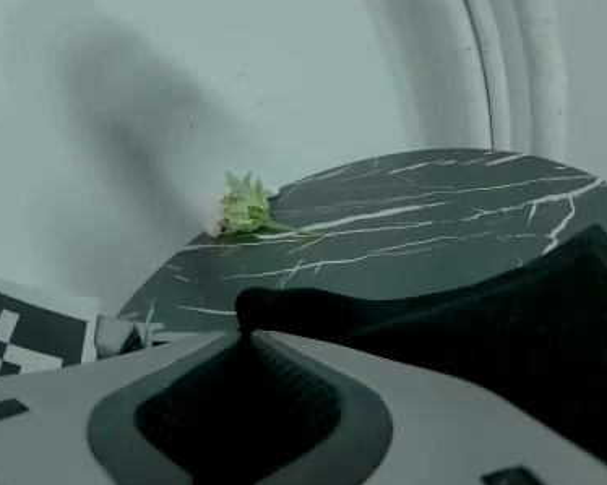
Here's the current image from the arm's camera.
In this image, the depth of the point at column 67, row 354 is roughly 74 mm.
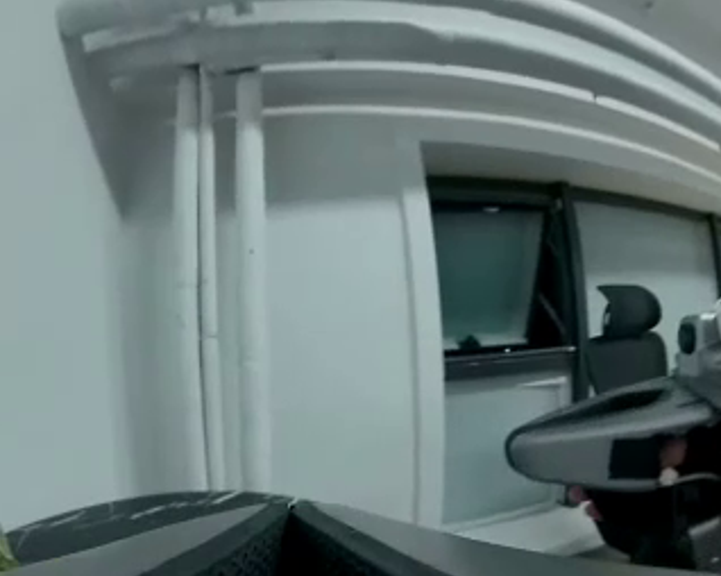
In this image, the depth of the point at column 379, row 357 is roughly 1157 mm.
